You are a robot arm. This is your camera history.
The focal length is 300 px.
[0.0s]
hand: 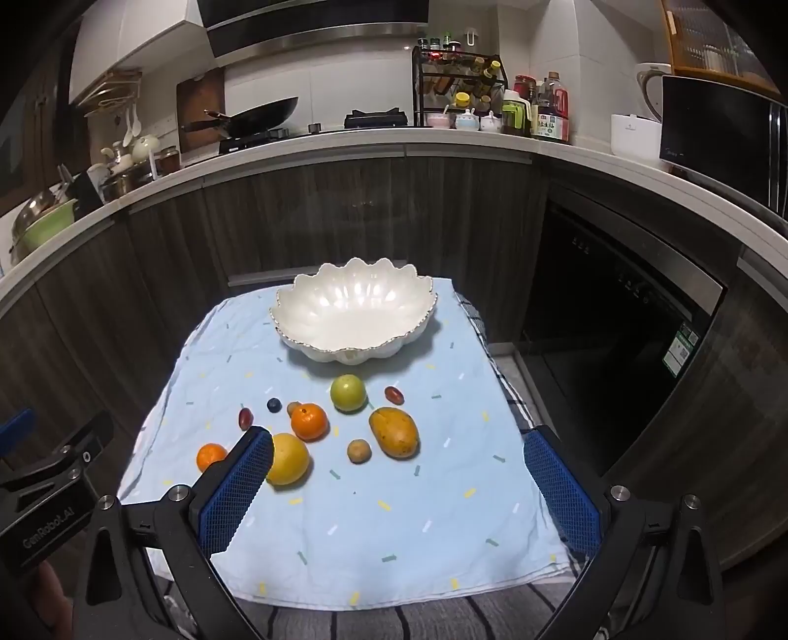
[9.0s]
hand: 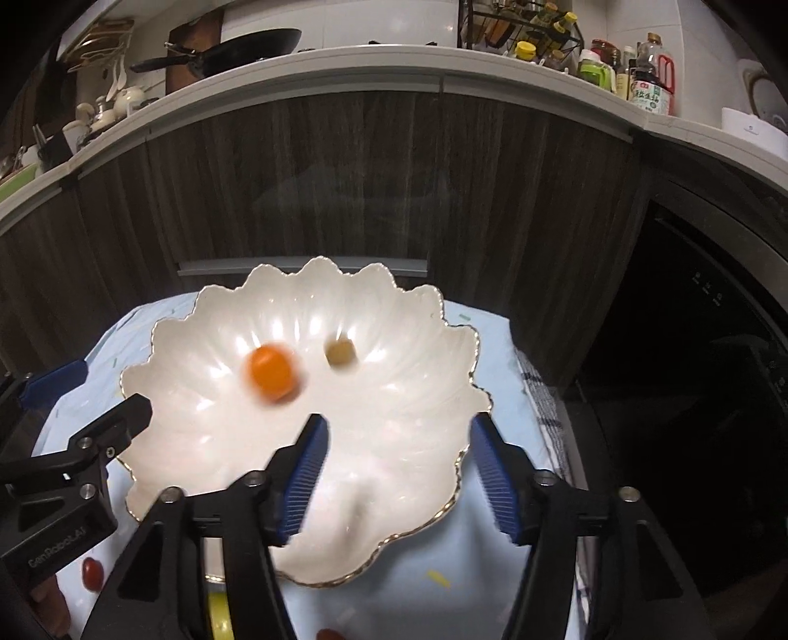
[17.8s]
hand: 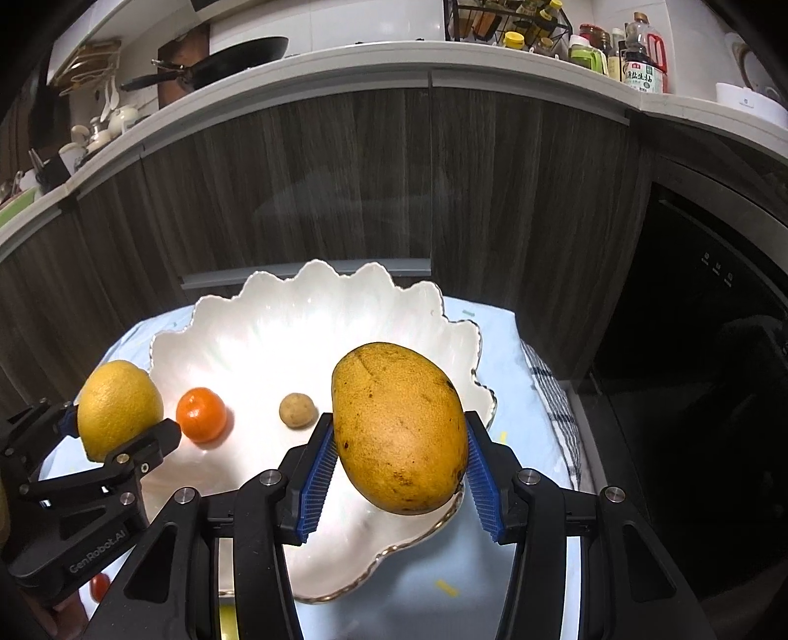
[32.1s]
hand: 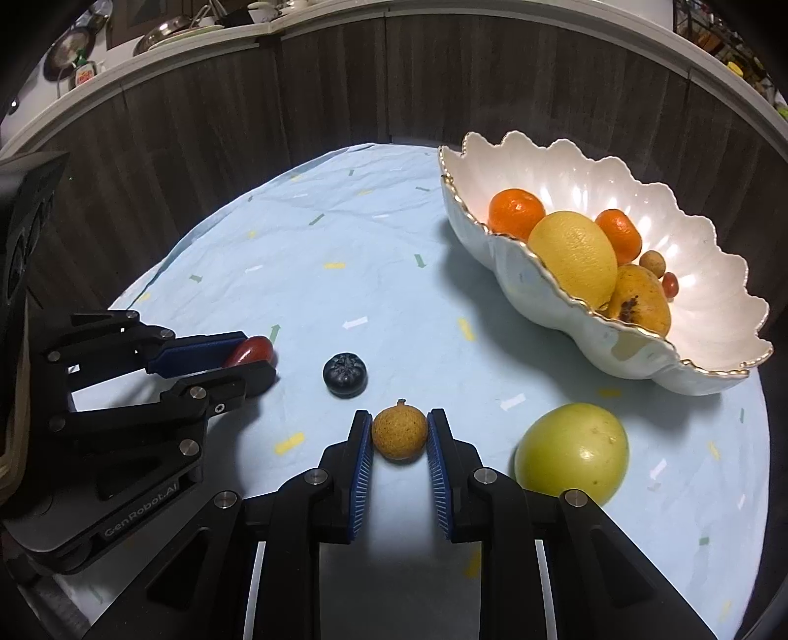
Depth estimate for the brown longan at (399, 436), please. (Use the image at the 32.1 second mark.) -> 10.5cm
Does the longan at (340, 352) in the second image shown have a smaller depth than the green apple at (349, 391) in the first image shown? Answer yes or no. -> Yes
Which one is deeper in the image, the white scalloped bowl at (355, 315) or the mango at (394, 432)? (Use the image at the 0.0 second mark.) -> The white scalloped bowl
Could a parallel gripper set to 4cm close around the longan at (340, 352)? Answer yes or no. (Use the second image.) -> Yes
